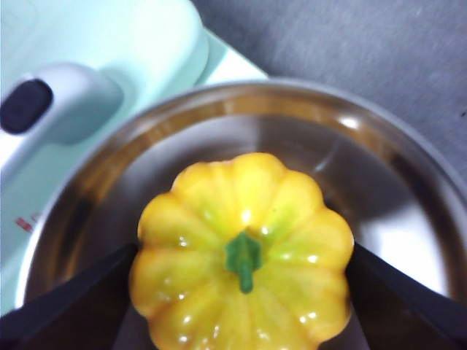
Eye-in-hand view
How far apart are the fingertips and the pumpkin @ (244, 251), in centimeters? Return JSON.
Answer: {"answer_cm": 3.7}
